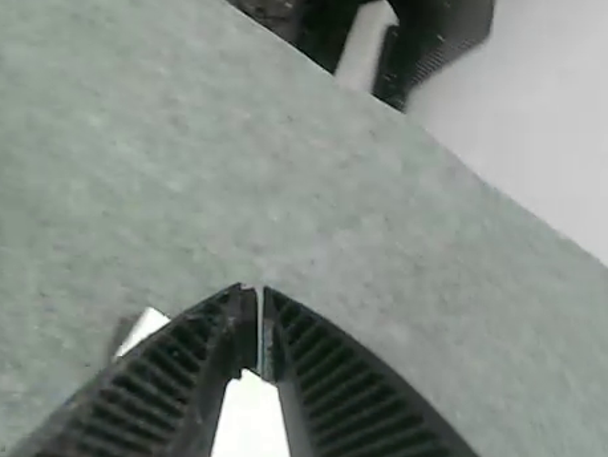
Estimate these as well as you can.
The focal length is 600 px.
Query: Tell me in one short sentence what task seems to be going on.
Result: The gripper seems to be picking up or placing a white item.
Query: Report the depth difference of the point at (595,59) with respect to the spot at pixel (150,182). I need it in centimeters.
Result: 40.8 cm farther.
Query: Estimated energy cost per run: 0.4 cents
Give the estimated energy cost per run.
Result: 0.4 cents
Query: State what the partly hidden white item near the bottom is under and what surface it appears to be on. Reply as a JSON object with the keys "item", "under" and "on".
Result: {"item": "white item", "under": "black gripper fingers", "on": "grey-green surface"}
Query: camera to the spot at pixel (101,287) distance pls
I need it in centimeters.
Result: Depth: 30.9 cm.
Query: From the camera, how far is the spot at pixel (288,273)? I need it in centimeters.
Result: 36.3 cm from the camera.
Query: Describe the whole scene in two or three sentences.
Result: A black gripper with two ribbed fingers reaches in from the bottom of the view over a mottled grey-green surface. Something white is partly hidden beneath the fingers. Past the surface's slanted edge there is a plain pale area at the upper right and some dark items with a white strip at the top.
